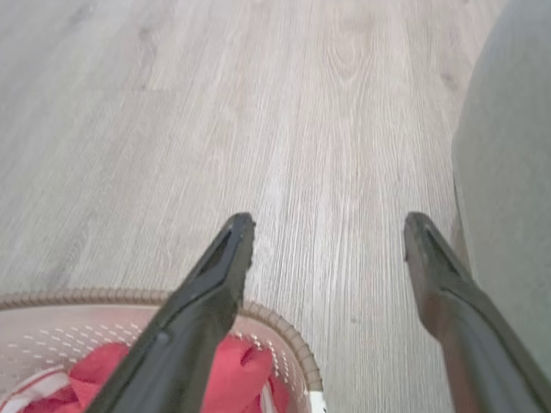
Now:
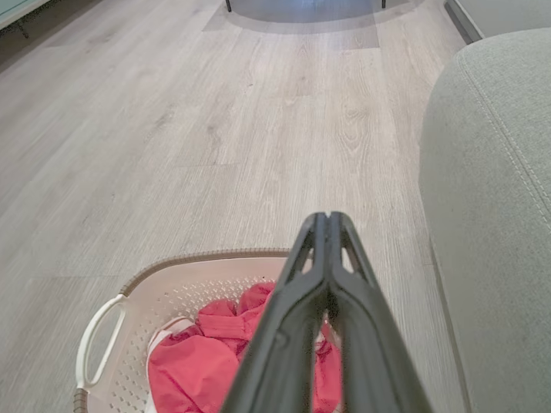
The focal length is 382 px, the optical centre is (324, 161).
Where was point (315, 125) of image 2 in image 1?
[294, 38]
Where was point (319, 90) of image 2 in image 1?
out of view
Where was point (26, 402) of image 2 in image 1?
out of view
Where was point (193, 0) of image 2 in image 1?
out of view
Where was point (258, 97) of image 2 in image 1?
out of view
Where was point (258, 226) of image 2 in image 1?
[198, 196]
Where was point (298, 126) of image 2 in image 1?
[270, 37]
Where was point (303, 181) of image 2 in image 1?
[270, 126]
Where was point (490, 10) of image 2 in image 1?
out of view
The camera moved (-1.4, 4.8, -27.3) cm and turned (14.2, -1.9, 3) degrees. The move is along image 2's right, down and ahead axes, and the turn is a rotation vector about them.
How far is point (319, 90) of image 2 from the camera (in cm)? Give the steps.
In image 1: out of view, so can't triangulate
Depth ≈ 114.5 cm
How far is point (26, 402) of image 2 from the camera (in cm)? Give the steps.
In image 1: out of view, so can't triangulate
Depth ≈ 53.5 cm
